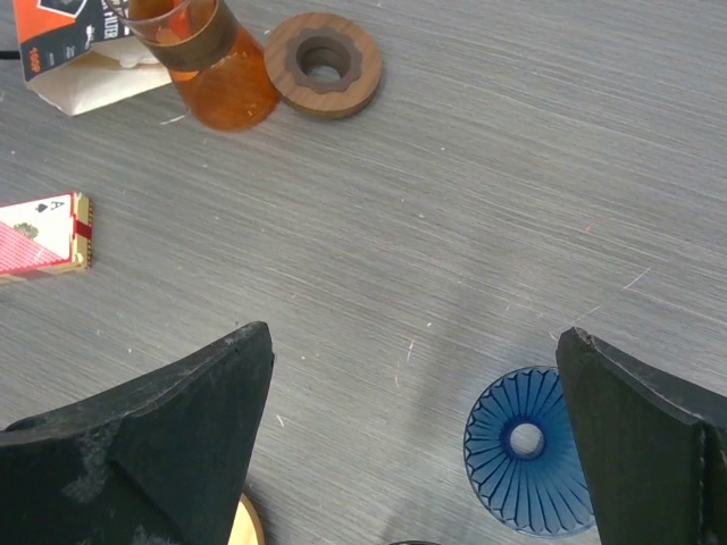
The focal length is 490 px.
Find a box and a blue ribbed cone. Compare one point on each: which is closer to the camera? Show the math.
Box: at (33, 243), depth ≈ 41.5 cm
Blue ribbed cone: at (531, 488), depth ≈ 31.1 cm
Compare the depths: 31.1 < 41.5
Closer to the camera: blue ribbed cone
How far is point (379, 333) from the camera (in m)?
0.390
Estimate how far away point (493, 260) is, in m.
0.397
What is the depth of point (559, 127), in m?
0.420
